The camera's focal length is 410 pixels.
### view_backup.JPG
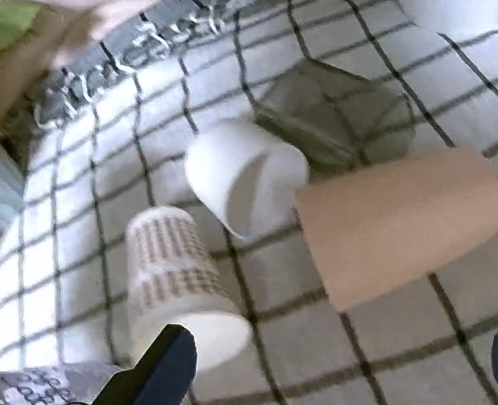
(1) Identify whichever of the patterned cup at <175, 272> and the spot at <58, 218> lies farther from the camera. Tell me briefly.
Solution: Farther: the spot at <58, 218>
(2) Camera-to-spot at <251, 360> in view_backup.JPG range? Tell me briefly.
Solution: Looks like 24.8cm.
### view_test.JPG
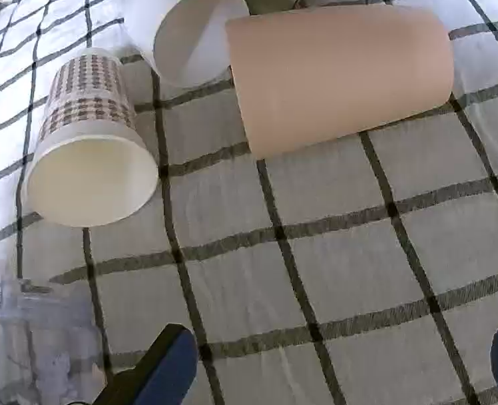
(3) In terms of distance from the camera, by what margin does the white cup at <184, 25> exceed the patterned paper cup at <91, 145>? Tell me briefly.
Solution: Just about 3.5cm.
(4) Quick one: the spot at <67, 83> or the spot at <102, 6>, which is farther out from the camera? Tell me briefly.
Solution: The spot at <102, 6> sits farther back.
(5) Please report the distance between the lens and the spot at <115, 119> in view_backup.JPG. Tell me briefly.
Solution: Roughly 43.3cm.
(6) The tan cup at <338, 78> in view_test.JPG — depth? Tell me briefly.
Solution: Depth: 17.3cm.
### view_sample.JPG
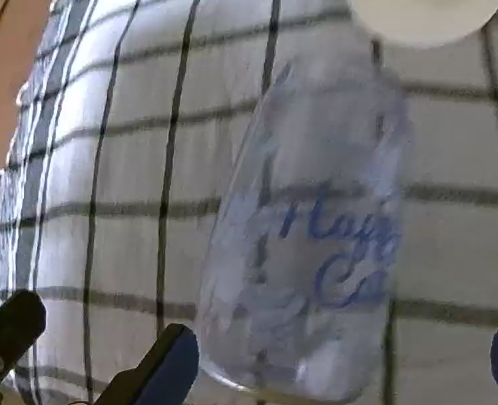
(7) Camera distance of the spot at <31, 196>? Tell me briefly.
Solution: That's 28.6cm.
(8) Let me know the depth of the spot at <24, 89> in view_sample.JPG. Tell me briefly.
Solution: I'd say 33.7cm.
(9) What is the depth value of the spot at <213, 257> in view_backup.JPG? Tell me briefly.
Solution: Depth: 29.5cm.
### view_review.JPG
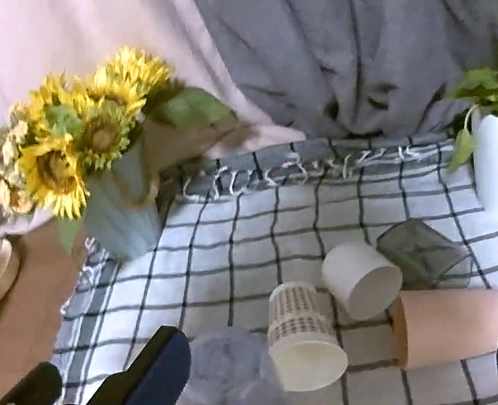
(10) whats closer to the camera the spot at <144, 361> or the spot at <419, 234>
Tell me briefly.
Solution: The spot at <144, 361>.
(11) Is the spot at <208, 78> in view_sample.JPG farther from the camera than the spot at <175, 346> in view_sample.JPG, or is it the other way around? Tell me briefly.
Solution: The spot at <208, 78> in view_sample.JPG is farther.
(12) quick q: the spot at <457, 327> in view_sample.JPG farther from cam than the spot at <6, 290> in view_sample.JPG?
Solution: Nope.
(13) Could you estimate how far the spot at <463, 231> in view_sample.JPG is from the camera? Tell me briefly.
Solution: Estimated at 16.0cm.
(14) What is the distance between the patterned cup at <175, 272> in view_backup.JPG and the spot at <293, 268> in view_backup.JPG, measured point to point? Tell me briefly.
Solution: 8.1cm or so.
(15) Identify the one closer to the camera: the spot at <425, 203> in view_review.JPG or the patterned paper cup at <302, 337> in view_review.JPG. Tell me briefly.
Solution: Going with the patterned paper cup at <302, 337> in view_review.JPG.
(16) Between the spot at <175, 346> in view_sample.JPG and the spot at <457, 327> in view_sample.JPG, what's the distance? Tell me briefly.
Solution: Just about 11.8cm.
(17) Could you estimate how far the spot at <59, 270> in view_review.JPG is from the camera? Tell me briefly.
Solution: Somewhere near 62.1cm.
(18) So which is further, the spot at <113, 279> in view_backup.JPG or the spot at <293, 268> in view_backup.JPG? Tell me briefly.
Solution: I'd go with the spot at <113, 279> in view_backup.JPG.
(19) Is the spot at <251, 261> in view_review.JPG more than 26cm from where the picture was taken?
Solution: Yep.
